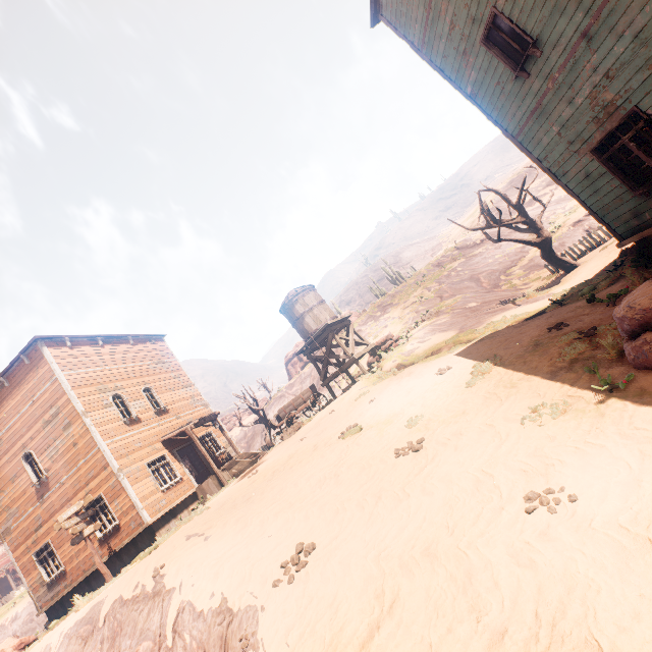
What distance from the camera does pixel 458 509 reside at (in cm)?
446

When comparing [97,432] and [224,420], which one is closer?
[97,432]

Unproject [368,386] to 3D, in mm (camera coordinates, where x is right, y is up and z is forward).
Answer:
(2083, -2987, 16062)

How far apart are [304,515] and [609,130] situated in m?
10.6

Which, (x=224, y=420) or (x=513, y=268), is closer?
(x=513, y=268)

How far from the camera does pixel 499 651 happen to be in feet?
8.85

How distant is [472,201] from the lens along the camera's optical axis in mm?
74938

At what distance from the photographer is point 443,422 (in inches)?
288

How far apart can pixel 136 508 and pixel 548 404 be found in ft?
53.1

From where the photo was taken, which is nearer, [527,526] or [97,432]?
[527,526]

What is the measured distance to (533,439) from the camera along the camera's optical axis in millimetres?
4891

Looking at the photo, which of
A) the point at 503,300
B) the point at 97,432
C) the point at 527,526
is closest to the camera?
the point at 527,526

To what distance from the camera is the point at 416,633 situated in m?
3.28

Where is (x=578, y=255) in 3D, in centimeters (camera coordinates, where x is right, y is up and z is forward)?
(1387, 390, 1794)

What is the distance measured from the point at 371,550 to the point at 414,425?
12.0 feet

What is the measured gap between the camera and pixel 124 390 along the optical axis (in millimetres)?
17656

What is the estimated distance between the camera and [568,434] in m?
4.50

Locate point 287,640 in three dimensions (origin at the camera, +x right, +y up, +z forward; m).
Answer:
(-0.49, -4.03, 4.18)

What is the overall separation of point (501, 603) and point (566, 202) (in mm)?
39973

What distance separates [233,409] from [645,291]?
69.4 m

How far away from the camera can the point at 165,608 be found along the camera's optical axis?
21.0 feet

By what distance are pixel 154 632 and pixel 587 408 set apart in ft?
28.2

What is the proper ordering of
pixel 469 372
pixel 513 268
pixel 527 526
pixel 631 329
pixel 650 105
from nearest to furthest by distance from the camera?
pixel 527 526 < pixel 631 329 < pixel 650 105 < pixel 469 372 < pixel 513 268
